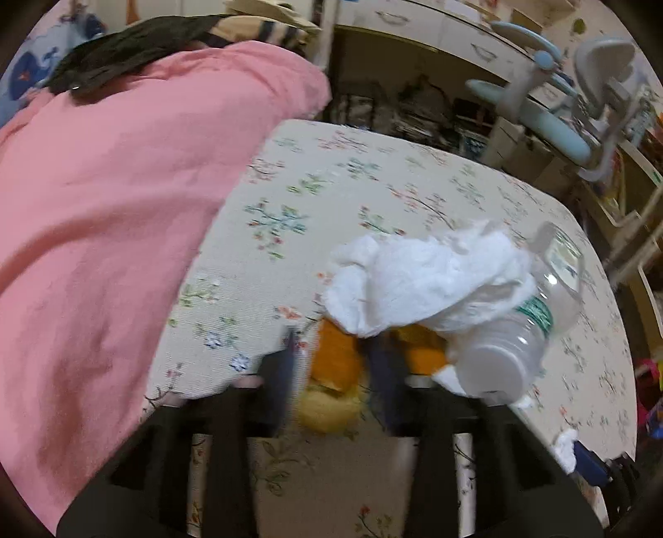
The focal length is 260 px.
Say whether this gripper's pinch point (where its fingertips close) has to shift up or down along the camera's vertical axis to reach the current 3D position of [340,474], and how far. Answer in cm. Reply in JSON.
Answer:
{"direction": "down", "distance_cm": 5.7}

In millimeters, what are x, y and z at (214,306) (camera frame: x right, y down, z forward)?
(-61, 20, 125)

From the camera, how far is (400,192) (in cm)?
21.1

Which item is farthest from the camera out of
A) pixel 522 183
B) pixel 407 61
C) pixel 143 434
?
pixel 407 61

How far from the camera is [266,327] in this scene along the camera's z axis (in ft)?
0.408

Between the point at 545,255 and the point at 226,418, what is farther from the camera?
the point at 545,255

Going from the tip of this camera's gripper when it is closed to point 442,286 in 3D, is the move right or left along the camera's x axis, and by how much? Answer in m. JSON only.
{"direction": "right", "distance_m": 0.038}

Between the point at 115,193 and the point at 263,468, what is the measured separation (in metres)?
0.176

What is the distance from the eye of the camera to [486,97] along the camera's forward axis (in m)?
0.443

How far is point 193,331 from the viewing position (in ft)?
0.376

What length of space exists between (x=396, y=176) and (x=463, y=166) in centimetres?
12.2

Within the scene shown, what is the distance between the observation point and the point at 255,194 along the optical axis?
180 mm

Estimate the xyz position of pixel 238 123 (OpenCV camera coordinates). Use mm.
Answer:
(-97, -155, 228)

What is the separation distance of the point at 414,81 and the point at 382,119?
38.7 centimetres

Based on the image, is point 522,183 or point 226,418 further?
point 522,183

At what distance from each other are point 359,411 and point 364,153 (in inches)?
9.08

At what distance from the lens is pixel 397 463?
91 millimetres

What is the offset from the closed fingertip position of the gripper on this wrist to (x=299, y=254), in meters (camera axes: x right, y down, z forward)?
(-0.018, -0.044, 0.024)

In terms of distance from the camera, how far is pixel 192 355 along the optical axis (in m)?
0.107

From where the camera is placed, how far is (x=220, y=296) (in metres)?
0.130

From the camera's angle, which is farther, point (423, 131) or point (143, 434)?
point (423, 131)

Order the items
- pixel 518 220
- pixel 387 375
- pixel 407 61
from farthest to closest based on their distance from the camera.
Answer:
pixel 407 61, pixel 518 220, pixel 387 375

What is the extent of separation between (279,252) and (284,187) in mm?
65

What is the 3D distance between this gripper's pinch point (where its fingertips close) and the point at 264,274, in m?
0.050

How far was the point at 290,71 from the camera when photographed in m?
0.343

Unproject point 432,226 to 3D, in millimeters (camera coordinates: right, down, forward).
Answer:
(82, -35, 192)

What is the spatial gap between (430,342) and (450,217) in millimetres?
138
